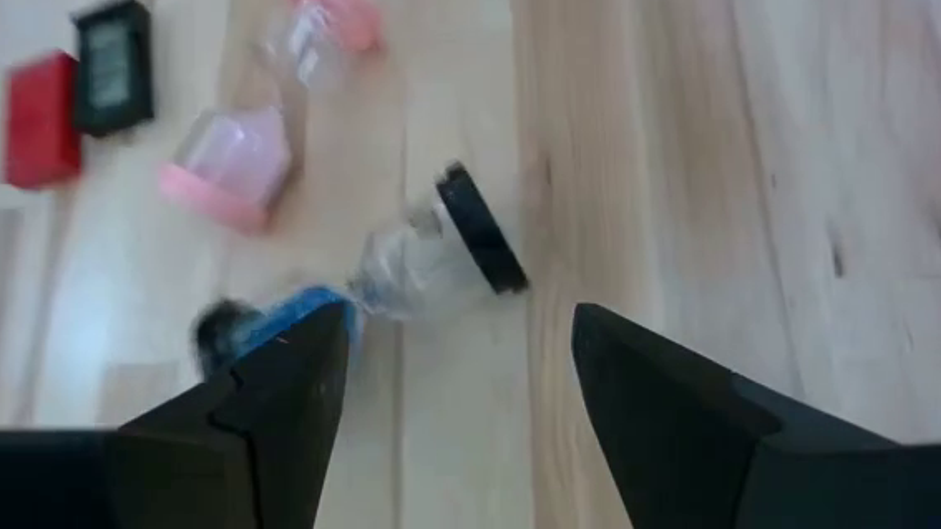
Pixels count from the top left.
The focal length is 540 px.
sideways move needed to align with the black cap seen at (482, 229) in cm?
0.9 centimetres to the right.

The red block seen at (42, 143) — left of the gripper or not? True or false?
True.

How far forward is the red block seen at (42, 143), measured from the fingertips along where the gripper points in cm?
15.0 centimetres.

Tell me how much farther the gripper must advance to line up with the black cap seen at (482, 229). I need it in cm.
4.5 centimetres.

